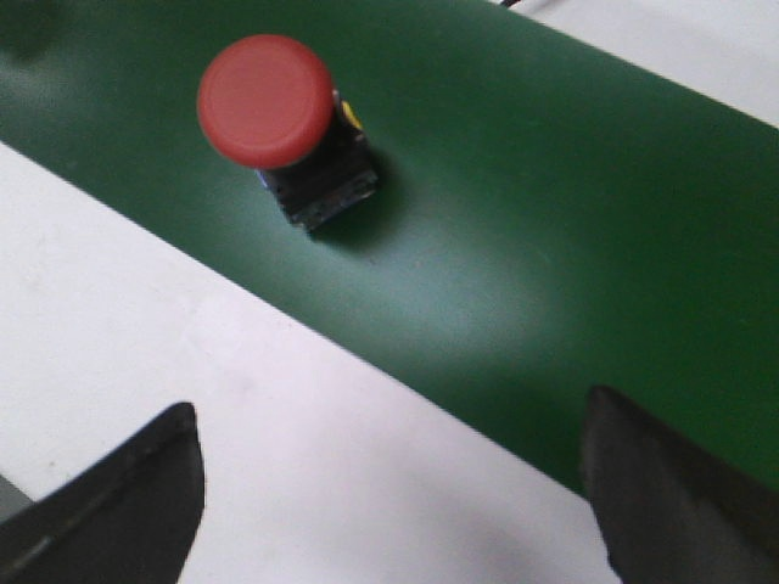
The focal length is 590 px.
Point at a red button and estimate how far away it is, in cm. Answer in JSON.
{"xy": [265, 106], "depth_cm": 15.3}
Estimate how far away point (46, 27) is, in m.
0.260
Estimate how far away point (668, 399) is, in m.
0.208
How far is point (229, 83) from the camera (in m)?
0.154
